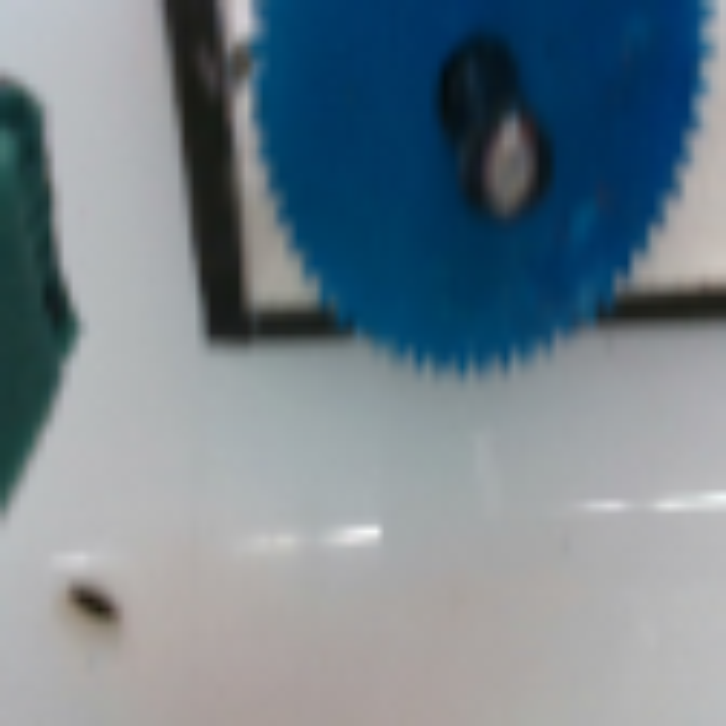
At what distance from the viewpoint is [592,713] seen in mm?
361

